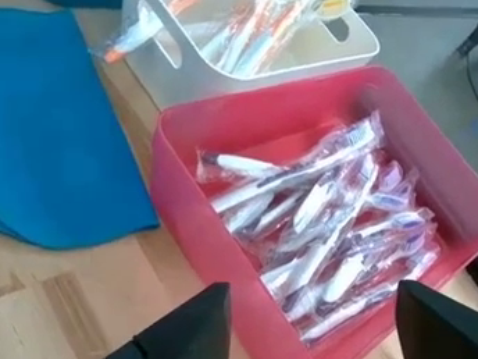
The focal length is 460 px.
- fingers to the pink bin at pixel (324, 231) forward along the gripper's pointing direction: 21.2 cm
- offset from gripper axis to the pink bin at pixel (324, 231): right by 2.0 cm, then down by 6.3 cm
